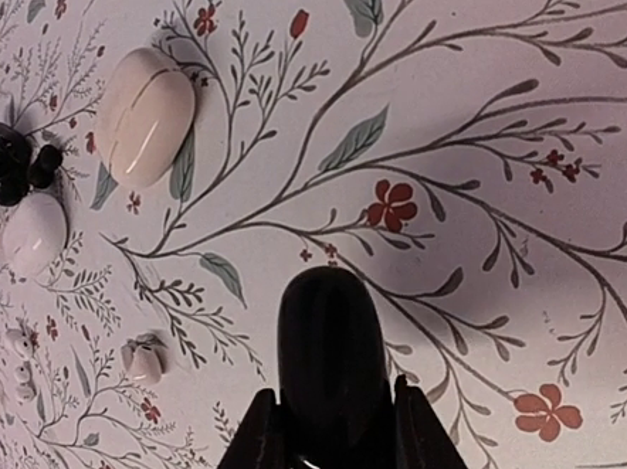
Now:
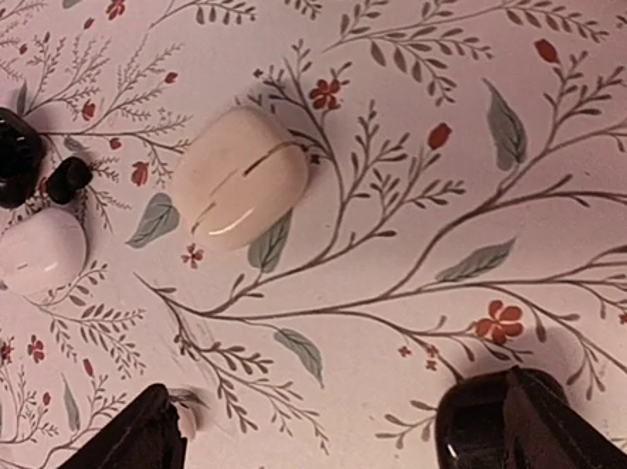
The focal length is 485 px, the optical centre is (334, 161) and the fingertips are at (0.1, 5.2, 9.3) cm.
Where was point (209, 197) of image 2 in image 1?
[112, 138]
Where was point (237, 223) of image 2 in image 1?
[140, 155]
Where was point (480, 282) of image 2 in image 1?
[361, 164]
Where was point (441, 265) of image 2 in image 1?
[322, 154]
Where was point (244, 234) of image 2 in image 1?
[152, 165]
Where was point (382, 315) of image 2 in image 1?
[279, 220]
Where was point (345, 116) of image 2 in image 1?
[221, 34]
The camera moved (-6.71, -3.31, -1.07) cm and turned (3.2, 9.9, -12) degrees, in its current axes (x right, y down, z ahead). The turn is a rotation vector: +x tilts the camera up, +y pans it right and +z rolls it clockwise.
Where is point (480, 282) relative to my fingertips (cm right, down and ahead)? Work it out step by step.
Same point in image 1: (361, 164)
Lens distortion: small
Corrected for the turn = (361, 164) rotated by (-3.2, -9.9, 12) degrees = (273, 188)
Shift in x = 273 - 480 = -207 px
Pixels from centre = 273 - 334 = -61 px
Depth = (focal length * move right - pixels from centre * move ahead) / shift = (485 * (-6.71) - (-61) * (-1.07)) / (-207) = (-3254.35 - 65.27) / (-207) = -3319.62 / (-207) = 16.0 cm
Right of the camera ~ 5.1 cm
Down from the camera ~ 4.2 cm
From the fingertips = (right, down, depth) - fingertips = (5.1, 4.2, 16.0) - (0.1, 5.2, 9.3) = (5.0, -1.0, 6.7) cm
Would closing now pinch that exact spot? no
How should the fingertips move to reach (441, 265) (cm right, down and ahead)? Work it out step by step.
Same point in image 1: (322, 154)
Lens distortion: small
Corrected for the turn = (322, 154) rotated by (-3.2, -9.9, 12) degrees = (236, 170)
Shift in x = 236 - 441 = -205 px
Pixels from centre = 236 - 334 = -98 px
Depth = (focal length * move right - pixels from centre * move ahead) / shift = (485 * (-6.71) - (-98) * (-1.07)) / (-205) = (-3254.35 - 104.86) / (-205) = -3359.21 / (-205) = 16.4 cm
Right of the camera ~ 3.7 cm
Down from the camera ~ 3.7 cm
From the fingertips = (right, down, depth) - fingertips = (3.7, 3.7, 16.4) - (0.1, 5.2, 9.3) = (3.6, -1.5, 7.1) cm
Would closing now pinch that exact spot? no
